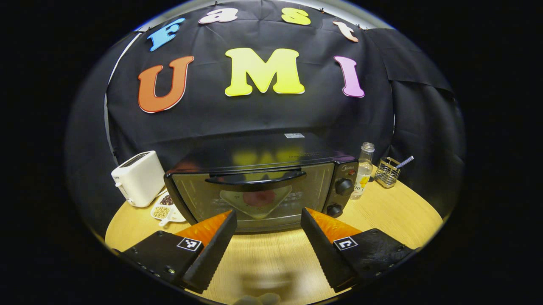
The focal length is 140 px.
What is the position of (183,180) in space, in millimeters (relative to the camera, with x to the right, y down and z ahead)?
(-130, 42, 169)

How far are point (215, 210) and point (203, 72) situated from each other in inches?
22.39

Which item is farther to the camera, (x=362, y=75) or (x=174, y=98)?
(x=362, y=75)

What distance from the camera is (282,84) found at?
0.48 meters

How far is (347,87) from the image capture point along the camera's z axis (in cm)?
50.6

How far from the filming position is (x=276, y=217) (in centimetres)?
22.9

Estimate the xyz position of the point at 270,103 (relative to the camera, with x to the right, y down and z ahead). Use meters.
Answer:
(-0.002, -0.231, 0.493)

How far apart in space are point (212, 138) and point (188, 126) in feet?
0.40

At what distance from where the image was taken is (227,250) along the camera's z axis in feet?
0.66

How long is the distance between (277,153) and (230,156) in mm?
78

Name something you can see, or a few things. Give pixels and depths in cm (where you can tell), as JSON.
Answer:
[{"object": "glass bottle", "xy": [364, 169]}, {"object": "wire holder", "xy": [389, 171]}, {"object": "black electric oven", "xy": [258, 186], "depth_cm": 15.8}, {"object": "white toaster", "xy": [138, 178]}]

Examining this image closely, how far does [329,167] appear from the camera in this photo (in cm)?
18.9

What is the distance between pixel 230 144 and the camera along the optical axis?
0.29 m

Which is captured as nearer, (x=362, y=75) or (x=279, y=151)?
(x=279, y=151)

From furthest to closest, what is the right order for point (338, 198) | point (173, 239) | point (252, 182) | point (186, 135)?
point (186, 135) → point (338, 198) → point (252, 182) → point (173, 239)

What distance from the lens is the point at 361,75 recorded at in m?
0.48

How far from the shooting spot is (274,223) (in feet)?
0.77

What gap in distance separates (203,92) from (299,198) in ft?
1.75
